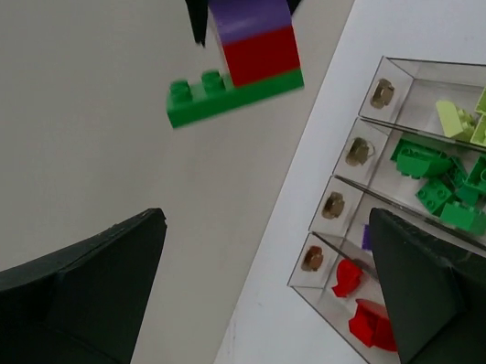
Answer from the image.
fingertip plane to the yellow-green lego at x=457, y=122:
7.8 in.
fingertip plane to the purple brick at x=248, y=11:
2.4 in.
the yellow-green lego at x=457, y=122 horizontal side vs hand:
Right.
